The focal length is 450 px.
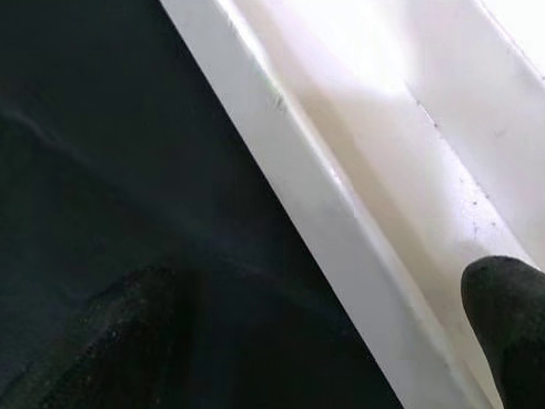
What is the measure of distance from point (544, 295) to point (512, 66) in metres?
0.08

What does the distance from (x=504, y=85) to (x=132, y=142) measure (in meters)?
0.11

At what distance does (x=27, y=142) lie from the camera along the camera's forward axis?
0.12 metres

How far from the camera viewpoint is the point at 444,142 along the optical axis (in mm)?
145

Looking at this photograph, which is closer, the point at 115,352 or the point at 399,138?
the point at 115,352

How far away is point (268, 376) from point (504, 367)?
0.05 m

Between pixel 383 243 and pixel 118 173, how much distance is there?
7.2cm

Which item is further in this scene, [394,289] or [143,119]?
[143,119]

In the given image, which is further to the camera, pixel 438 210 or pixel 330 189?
pixel 438 210

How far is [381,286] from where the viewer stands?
0.270 ft

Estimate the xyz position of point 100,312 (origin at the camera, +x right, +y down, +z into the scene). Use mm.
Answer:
(-28, 18, 75)

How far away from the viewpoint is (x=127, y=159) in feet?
0.38

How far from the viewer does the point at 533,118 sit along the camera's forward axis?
12.8 centimetres

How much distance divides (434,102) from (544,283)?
84mm

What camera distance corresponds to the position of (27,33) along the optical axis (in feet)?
0.41

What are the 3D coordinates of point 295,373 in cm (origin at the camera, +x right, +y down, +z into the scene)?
(0.6, 4.0, 10.6)

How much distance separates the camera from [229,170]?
0.387ft

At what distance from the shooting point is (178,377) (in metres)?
0.10

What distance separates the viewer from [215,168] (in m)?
0.12

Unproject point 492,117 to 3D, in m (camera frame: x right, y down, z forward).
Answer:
(0.068, -0.027, 0.136)
